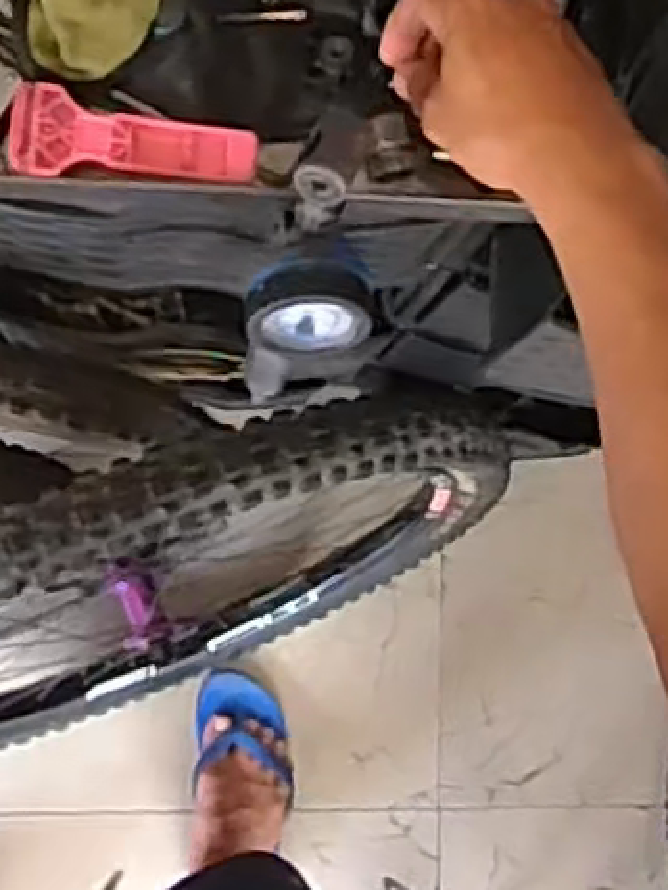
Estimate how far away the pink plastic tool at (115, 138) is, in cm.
60.6
